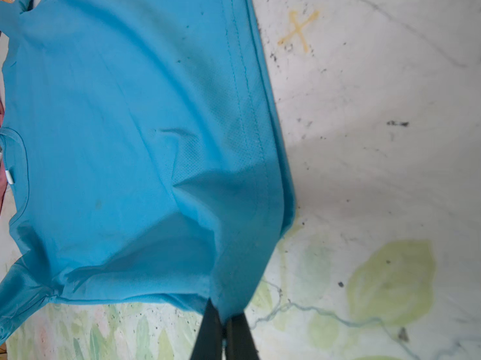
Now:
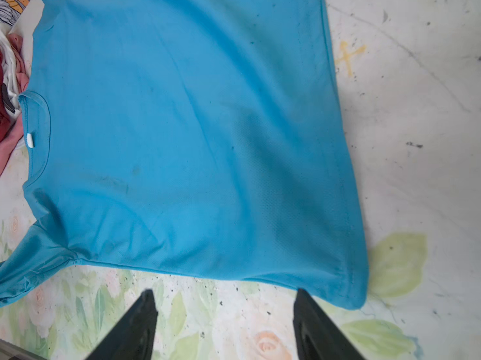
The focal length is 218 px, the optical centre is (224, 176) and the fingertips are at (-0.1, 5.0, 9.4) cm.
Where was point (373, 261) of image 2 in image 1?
[368, 280]
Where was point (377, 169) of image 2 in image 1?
[355, 161]
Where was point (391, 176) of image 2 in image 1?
[375, 168]
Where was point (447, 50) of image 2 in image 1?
out of view
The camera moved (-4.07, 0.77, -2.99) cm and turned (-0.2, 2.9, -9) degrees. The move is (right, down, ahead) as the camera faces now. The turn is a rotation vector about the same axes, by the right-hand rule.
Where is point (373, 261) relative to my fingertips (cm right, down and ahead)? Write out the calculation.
In image 1: (368, 280)
Lens distortion: small
Corrected for the turn = (368, 280) rotated by (0.2, -2.9, 9) degrees = (335, 296)
Parallax in x = 335 - 373 = -38 px
Pixels from centre = 335 - 224 = 111 px
Depth = (focal length * move right - pixels from centre * move ahead) / parallax = (218 * (-4.07) - 111 * (-2.99)) / (-38) = (-887.26 - (-331.89)) / (-38) = -555.37 / (-38) = 14.6 cm
Right of the camera: about 10.0 cm
Down from the camera: about 5.3 cm
Offset = (right, down, depth) - fingertips = (10.0, 5.3, 14.6) - (-0.1, 5.0, 9.4) = (10.1, 0.3, 5.2) cm
Between the fingers? no
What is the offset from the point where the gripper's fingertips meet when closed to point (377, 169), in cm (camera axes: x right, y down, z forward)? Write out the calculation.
In image 1: (355, 161)
Lens distortion: small
Corrected for the turn = (355, 161) rotated by (0.2, -2.9, 9) degrees = (341, 180)
Parallax in x = 341 - 377 = -36 px
Pixels from centre = 341 - 224 = 117 px
Depth = (focal length * move right - pixels from centre * move ahead) / parallax = (218 * (-4.07) - 117 * (-2.99)) / (-36) = (-887.26 - (-349.83)) / (-36) = -537.43 / (-36) = 14.9 cm
Right of the camera = (x - centre x) * depth / focal length = (377 - 224) * 14.9 / 218 = 10.5 cm
Down from the camera = (y - centre y) * depth / focal length = (169 - 176) * 14.9 / 218 = -0.5 cm
Offset = (right, down, depth) - fingertips = (10.5, -0.5, 14.9) - (-0.1, 5.0, 9.4) = (10.6, -5.5, 5.5) cm
Between the fingers? no
